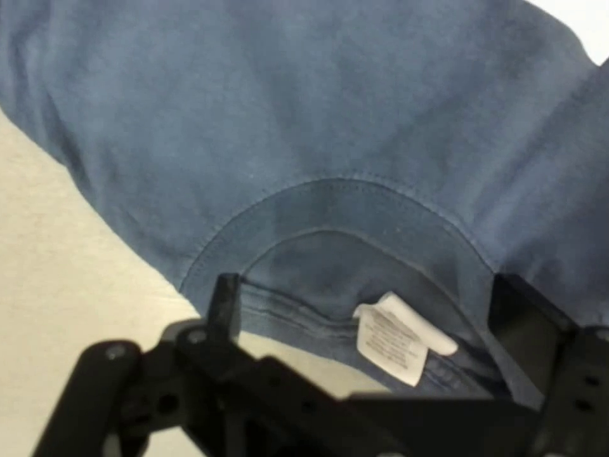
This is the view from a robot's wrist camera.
Input: closer to camera: the surface at (78, 241) or the surface at (460, 193)?
Output: the surface at (460, 193)
Input: Guess how far the t-shirt at (277, 114) is from the lens. In cm, please. A rough figure will do.
Output: 17 cm
Input: Is the white tag at (391, 345) farther from the camera than the surface at (507, 404), or is it the other way around?
Output: the white tag at (391, 345)
Input: Which is the more faraway one, the surface at (77, 226) or the surface at (203, 158)?
Output: the surface at (77, 226)
Input: How far does the surface at (592, 303) lie from the point of view of this shot? In cm, please. A rough figure will do.
Output: 16 cm
Input: So how far away from us is the surface at (113, 103) in this picture? In cm, please. A rough figure will do.
Output: 17 cm
Input: Please compute the straight-line distance between the surface at (507, 404) and the t-shirt at (277, 114). In cm, please. A rough figure will do.
Output: 11 cm
